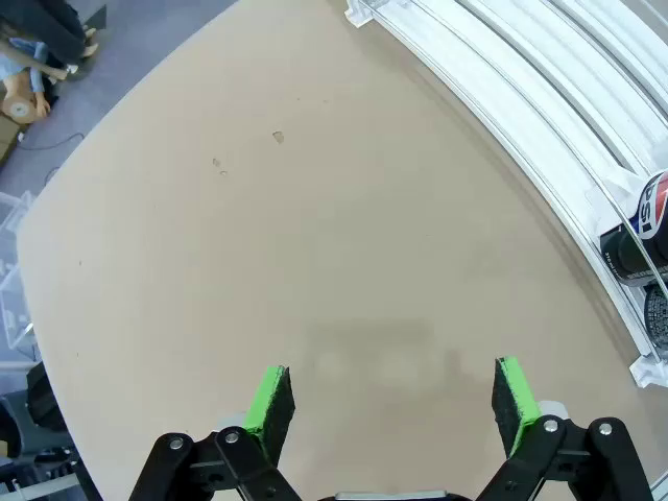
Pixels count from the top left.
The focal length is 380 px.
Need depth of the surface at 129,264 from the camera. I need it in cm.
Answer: About 31.2 centimetres
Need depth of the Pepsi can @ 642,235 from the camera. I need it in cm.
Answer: About 14.6 centimetres
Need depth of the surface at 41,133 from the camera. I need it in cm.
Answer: About 177.7 centimetres
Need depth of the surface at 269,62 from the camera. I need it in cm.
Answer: About 30.6 centimetres
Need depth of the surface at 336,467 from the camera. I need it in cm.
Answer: About 24.1 centimetres
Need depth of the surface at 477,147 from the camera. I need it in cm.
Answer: About 24.9 centimetres
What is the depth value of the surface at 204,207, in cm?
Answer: About 29.9 centimetres
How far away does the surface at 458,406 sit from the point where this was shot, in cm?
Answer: About 22.7 centimetres
